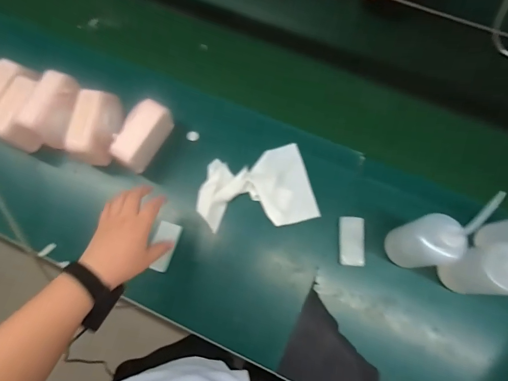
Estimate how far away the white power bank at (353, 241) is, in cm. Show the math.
Endpoints: (350, 216), (351, 266)
Actual size ≈ 9.4 cm
Size in pixels = sqrt((351 - 350)^2 + (266 - 216)^2) = 50 px
Focal length ≈ 340 px
Depth = focal length * actual size / size in pixels = 340 * 9.4 / 50 = 63.9 cm
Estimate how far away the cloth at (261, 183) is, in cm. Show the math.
Endpoints: (196, 207), (310, 183)
Actual size ≈ 23.0 cm
Size in pixels = sqrt((310 - 196)^2 + (207 - 183)^2) = 116 px
Depth = focal length * actual size / size in pixels = 340 * 23.0 / 116 = 67.4 cm
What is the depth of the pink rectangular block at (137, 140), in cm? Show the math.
Endpoints: (162, 104), (122, 164)
Actual size ≈ 14.0 cm
Size in pixels = sqrt((162 - 122)^2 + (164 - 104)^2) = 72 px
Depth = focal length * actual size / size in pixels = 340 * 14.0 / 72 = 66.1 cm
